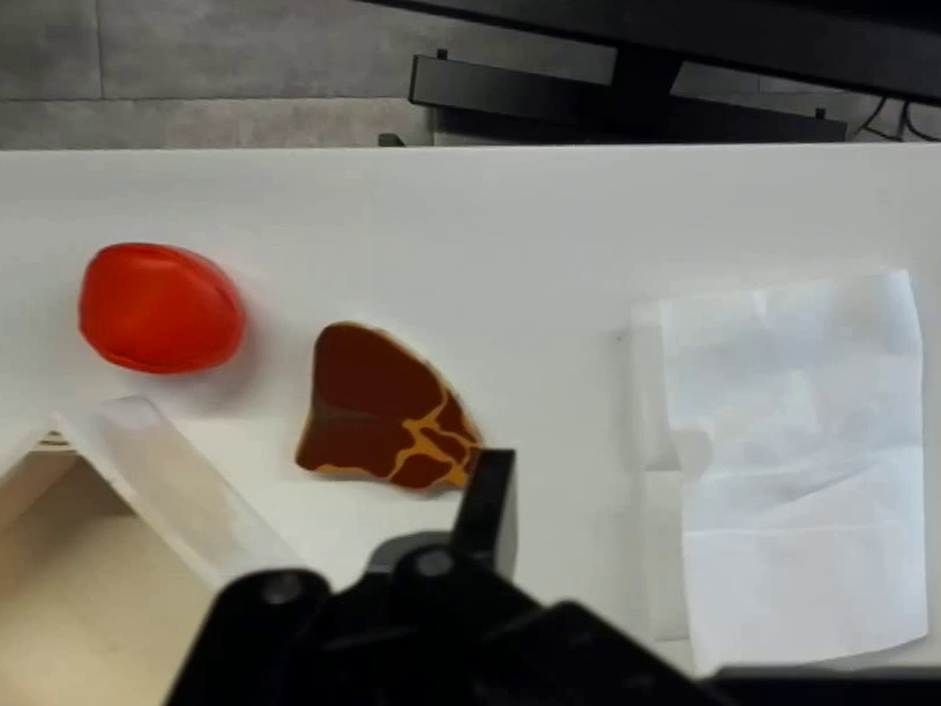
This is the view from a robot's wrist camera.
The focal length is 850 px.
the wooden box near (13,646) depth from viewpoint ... 0.37 meters
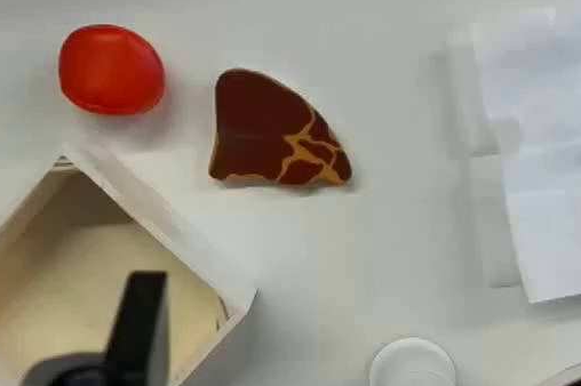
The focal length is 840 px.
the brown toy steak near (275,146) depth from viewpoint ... 0.48 meters
